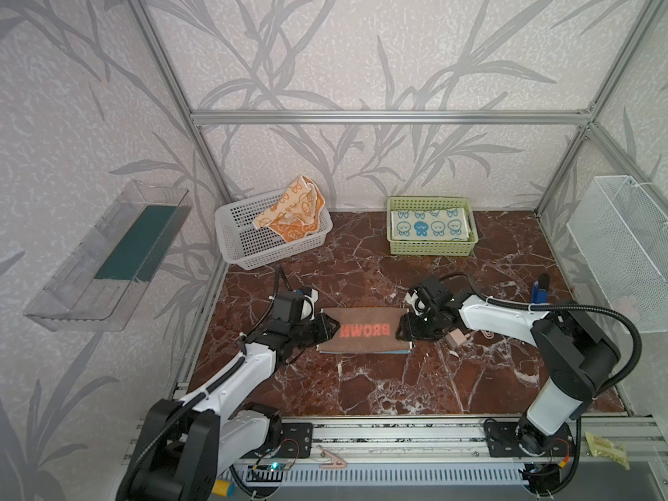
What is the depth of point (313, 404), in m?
0.81
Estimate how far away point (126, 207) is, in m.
0.75
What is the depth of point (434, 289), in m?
0.75
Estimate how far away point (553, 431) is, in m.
0.62
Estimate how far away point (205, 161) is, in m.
1.06
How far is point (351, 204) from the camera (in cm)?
127.7
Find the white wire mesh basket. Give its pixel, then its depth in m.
(638, 278), 0.807 m
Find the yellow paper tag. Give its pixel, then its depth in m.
(599, 447), 0.735 m
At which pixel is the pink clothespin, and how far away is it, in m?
(339, 464), 0.720 m
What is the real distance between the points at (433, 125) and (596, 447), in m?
0.94
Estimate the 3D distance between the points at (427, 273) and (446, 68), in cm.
61.1
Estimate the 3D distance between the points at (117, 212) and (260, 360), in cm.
48.7
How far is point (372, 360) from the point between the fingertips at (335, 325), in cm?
14.0
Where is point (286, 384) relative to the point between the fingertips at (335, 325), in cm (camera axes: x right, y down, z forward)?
-12.3, 14.6, -3.4
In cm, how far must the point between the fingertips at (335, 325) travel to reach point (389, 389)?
21.8
